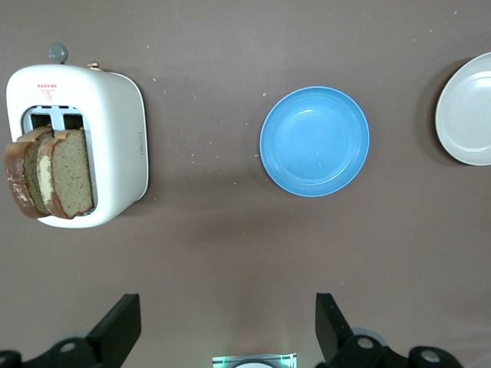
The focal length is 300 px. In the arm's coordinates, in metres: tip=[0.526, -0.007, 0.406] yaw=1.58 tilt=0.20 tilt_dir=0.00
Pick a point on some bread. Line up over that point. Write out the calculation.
Bread: at (21, 152)
Spot straight below the gripper: (242, 157)
Offset right in the image ≈ -0.247 m
Offset up in the image ≈ 0.054 m
Image right, in the arm's axes = (cos(yaw), sin(yaw)) = (cos(1.58), sin(1.58)) = (-0.009, 1.000)
Image up, in the arm's axes = (-sin(yaw), cos(yaw)) = (-1.000, -0.009)
Move = offset right × image right + offset up × image up = -0.247 × (-0.009, 1.000) + 0.054 × (-1.000, -0.009) = (-0.052, -0.247) m
New position = tip + move = (0.526, -0.007) + (-0.052, -0.247) = (0.474, -0.254) m
Distance to move = √((-0.052)² + (-0.247)²) = 0.252 m
Lined up to begin with (within 0.02 m)? 0.252 ≥ 0.02, so no
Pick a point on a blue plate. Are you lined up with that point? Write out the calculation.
Blue plate: at (314, 142)
Spot straight below the gripper: (242, 157)
Offset right in the image ≈ 0.135 m
Offset up in the image ≈ 0.027 m
Image right, in the arm's axes = (cos(yaw), sin(yaw)) = (cos(1.58), sin(1.58)) = (-0.009, 1.000)
Image up, in the arm's axes = (-sin(yaw), cos(yaw)) = (-1.000, -0.009)
Move = offset right × image right + offset up × image up = 0.135 × (-0.009, 1.000) + 0.027 × (-1.000, -0.009) = (-0.028, 0.135) m
New position = tip + move = (0.526, -0.007) + (-0.028, 0.135) = (0.498, 0.128) m
Distance to move = √((-0.028)² + 0.135²) = 0.138 m
Lined up (within 0.02 m)? 0.138 ≥ 0.02, so no
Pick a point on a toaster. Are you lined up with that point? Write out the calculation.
Toaster: at (93, 99)
Spot straight below the gripper: (242, 157)
Offset right in the image ≈ -0.186 m
Offset up in the image ≈ 0.111 m
Image right, in the arm's axes = (cos(yaw), sin(yaw)) = (cos(1.58), sin(1.58)) = (-0.009, 1.000)
Image up, in the arm's axes = (-sin(yaw), cos(yaw)) = (-1.000, -0.009)
Move = offset right × image right + offset up × image up = -0.186 × (-0.009, 1.000) + 0.111 × (-1.000, -0.009) = (-0.109, -0.187) m
New position = tip + move = (0.526, -0.007) + (-0.109, -0.187) = (0.417, -0.194) m
Distance to move = √((-0.109)² + (-0.187)²) = 0.216 m
Lined up (within 0.02 m)? 0.216 ≥ 0.02, so no
